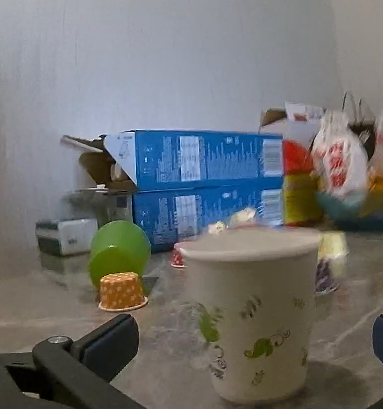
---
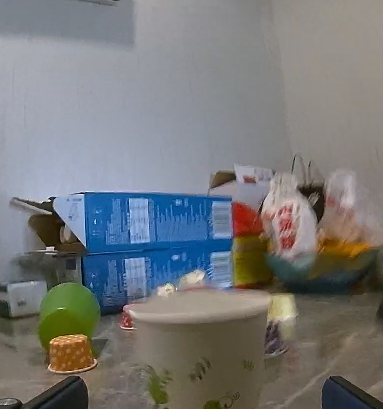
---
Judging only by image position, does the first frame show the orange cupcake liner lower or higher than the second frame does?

higher

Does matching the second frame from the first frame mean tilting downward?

no

